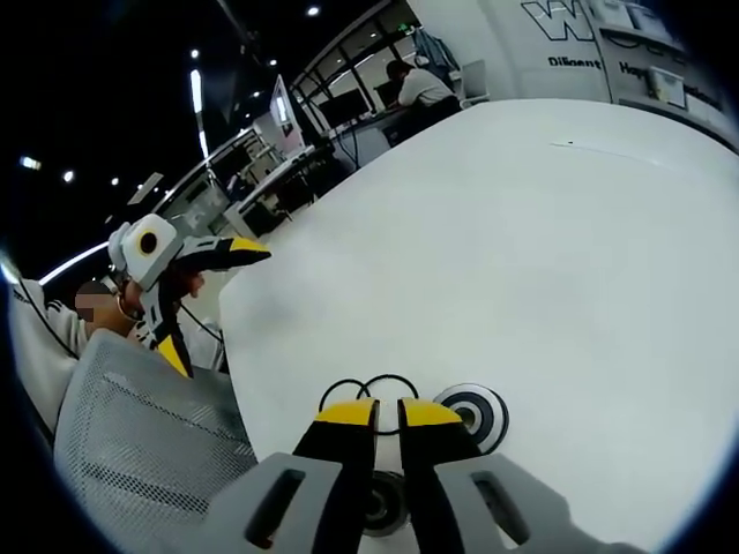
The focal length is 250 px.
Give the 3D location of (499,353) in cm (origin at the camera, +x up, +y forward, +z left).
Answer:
(-4.4, 13.6, -7.4)

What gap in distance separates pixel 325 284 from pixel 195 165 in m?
5.72

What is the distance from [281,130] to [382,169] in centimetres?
48.5

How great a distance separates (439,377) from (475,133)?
21.34 inches

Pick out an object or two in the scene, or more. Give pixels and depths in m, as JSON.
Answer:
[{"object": "metal wheel", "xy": [475, 417], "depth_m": 0.100}]

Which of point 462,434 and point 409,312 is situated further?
point 409,312

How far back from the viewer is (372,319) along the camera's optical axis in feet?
0.68

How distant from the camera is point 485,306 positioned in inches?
6.47

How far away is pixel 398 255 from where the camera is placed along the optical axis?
0.830ft

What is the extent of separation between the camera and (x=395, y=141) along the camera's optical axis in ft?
6.09

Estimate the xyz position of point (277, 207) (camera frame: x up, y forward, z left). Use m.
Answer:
(1.212, 3.488, 1.620)

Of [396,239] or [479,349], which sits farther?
[396,239]

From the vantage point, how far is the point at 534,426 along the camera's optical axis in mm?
95

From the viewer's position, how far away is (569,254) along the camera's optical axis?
0.15m

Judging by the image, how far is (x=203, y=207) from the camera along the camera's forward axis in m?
3.98

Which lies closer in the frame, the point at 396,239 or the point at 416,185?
the point at 396,239

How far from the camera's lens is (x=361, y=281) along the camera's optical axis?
9.85 inches

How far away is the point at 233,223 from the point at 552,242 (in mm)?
3873
